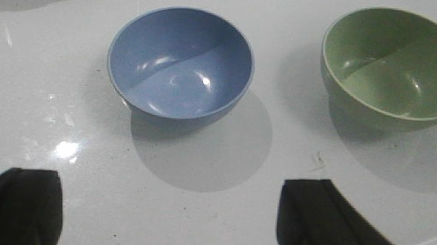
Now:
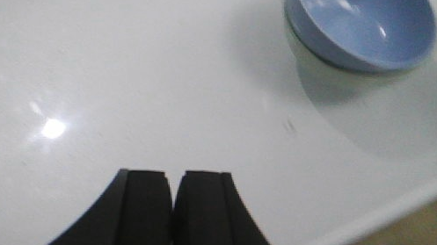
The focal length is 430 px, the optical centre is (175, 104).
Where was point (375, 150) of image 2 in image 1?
[404, 192]
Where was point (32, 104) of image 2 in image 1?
[64, 115]
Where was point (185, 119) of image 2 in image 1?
[211, 143]
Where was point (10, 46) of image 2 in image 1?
[51, 60]
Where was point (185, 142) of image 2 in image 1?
[210, 165]
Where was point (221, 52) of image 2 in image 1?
[252, 82]
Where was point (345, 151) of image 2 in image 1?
[374, 189]
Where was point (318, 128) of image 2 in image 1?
[347, 164]
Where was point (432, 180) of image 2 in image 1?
out of view
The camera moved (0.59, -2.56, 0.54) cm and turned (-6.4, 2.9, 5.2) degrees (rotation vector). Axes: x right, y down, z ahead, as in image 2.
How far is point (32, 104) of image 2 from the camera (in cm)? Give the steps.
Same point in image 1: (64, 115)
Lens distortion: small
With the camera's turn undone = (64, 115) rotated by (6.4, -2.9, -5.2) degrees = (39, 78)
Parallax in y = 78 - 104 = -26 px
Pixels from centre = 78 - 104 = -26 px
Depth = (focal length · move down - pixels from centre · move ahead) / parallax = (430 · (-2.56) - (-26) · 0.54) / (-26) = (-1100.8 - (-14.04)) / (-26) = -1086.76 / (-26) = 41.8 cm
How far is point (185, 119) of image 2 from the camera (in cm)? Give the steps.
Same point in image 1: (211, 143)
Lens distortion: small
With the camera's turn undone = (211, 143) rotated by (6.4, -2.9, -5.2) degrees = (190, 92)
Parallax in y = 92 - 119 = -27 px
Pixels from centre = 92 - 104 = -12 px
Depth = (focal length · move down - pixels from centre · move ahead) / parallax = (430 · (-2.56) - (-12) · 0.54) / (-27) = (-1100.8 - (-6.48)) / (-27) = -1094.32 / (-27) = 40.5 cm
